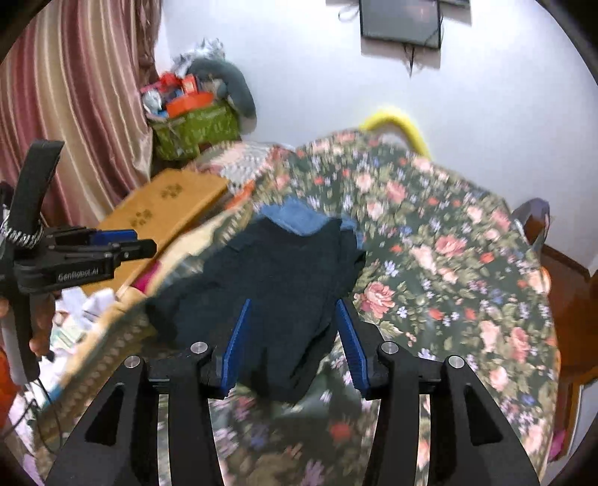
Seen from the camera, the pants at pixel (277, 269) lie at a depth of 27.3 centimeters.
The scene depth at the surface at (298, 134) is 136.8 centimeters.
The distance from the pants at pixel (277, 269) to the surface at (133, 104) is 163.1 centimeters.
The photo places the surface at (168, 331) at a depth of 26.3 centimeters.
